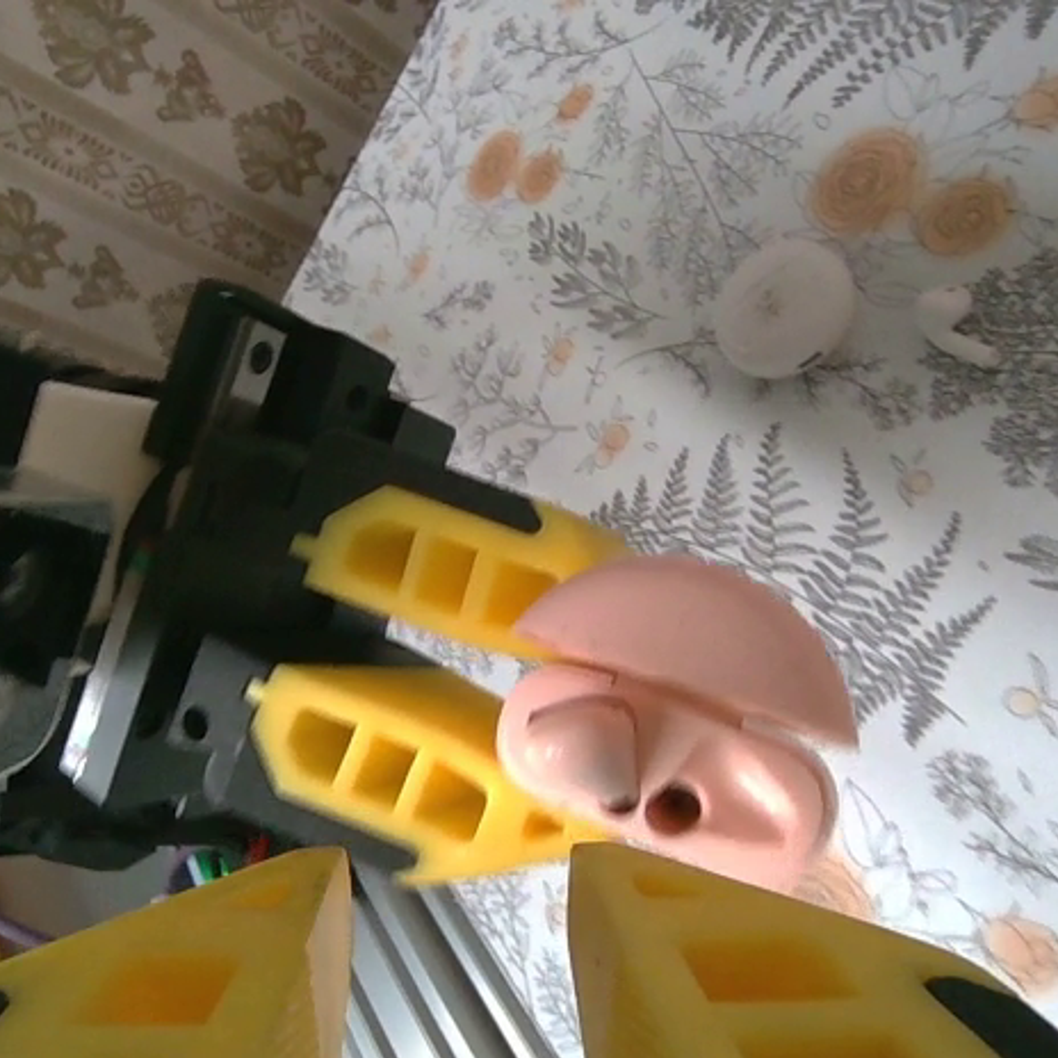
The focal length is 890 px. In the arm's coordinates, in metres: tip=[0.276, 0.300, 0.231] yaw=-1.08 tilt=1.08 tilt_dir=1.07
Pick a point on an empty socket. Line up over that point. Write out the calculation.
Empty socket: pixel (669, 803)
Going straight down, the gripper lands at: (1039, 888)
Error right in the picture ≈ -0.001 m
Error up in the picture ≈ 0.012 m
Picture right, in the arm's axes = (cos(yaw), sin(yaw)) = (cos(-1.08), sin(-1.08)) = (0.471, -0.882)
Picture up, in the arm's axes = (-sin(yaw), cos(yaw)) = (0.882, 0.471)
Move = error right · picture right + error up · picture up = -0.001 · (0.471, -0.882) + 0.012 · (0.882, 0.471) = (0.010, 0.007) m
New position = tip + move = (0.276, 0.300) + (0.010, 0.007) = (0.286, 0.307) m
Distance to move = √(0.010² + 0.007²) = 0.012 m
Lined up before the move (within 0.02 m)? 0.012 < 0.02, so yes
